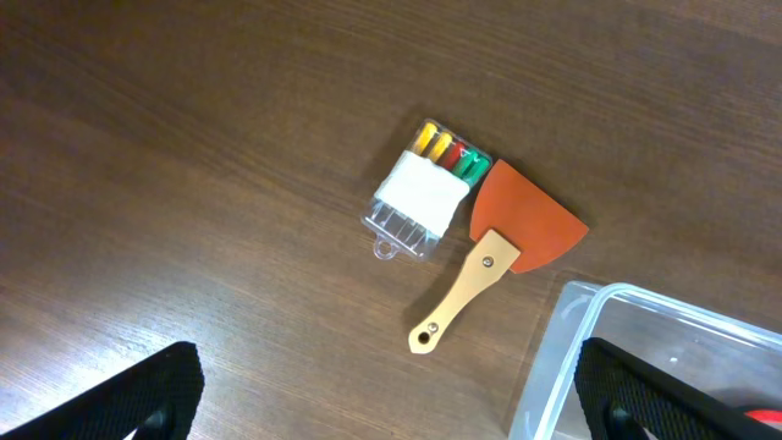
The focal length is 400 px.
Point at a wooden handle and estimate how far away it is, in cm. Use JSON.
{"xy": [493, 256], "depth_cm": 34.7}
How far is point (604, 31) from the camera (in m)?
0.355
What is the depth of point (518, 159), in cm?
36.2
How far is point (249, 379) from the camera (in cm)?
38.6
